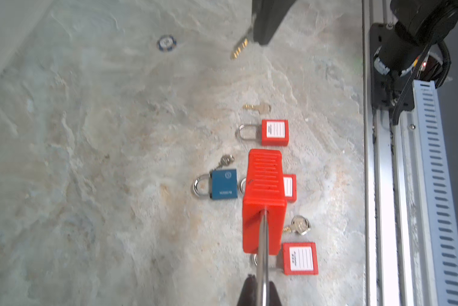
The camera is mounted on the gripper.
If a fog effect that thickens with distance were added to this image, which of the red lock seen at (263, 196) or the silver key seen at (263, 107) would look more washed out?
the silver key
Suppose a cable pulls the silver key seen at (263, 107) and the red lock toward the lens at the same speed. Does the silver key seen at (263, 107) arrive first?
no
Viewed upside down, would the silver key seen at (263, 107) look lower in the photo than the blue padlock?
yes
